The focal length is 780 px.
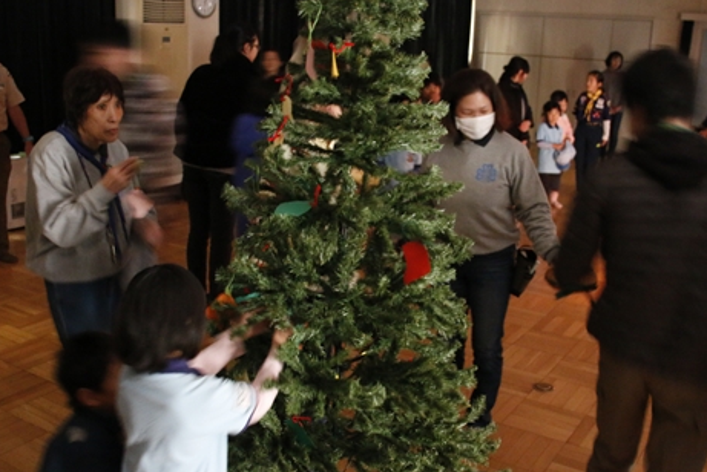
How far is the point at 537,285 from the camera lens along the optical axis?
514cm

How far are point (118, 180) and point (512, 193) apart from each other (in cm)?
127

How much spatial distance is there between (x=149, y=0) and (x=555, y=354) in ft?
15.3

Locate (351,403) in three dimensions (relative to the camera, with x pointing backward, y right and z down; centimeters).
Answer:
(-163, 0, 35)

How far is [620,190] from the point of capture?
184 centimetres

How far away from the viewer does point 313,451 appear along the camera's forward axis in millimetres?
1764

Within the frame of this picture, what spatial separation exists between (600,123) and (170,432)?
22.4 ft

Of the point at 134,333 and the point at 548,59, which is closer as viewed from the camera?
the point at 134,333

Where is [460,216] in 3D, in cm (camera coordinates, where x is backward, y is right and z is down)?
(-264, 37, -7)

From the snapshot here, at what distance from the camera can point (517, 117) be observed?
649 centimetres

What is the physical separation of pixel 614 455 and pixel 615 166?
812mm

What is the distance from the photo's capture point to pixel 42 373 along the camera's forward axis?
3.60 metres

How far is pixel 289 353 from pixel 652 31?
10652 mm

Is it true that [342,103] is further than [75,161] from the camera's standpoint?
No

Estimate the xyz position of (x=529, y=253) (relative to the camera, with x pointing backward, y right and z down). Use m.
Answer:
(-2.66, 0.60, 0.06)

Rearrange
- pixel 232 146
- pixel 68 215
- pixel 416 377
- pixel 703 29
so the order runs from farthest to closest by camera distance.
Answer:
pixel 703 29, pixel 232 146, pixel 68 215, pixel 416 377

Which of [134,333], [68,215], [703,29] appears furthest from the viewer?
[703,29]

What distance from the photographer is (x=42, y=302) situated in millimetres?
4482

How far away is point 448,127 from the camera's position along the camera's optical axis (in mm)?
2613

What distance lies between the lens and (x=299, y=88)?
167 cm

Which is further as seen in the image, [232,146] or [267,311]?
[232,146]

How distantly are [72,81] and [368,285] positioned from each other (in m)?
1.15

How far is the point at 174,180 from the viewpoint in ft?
9.52
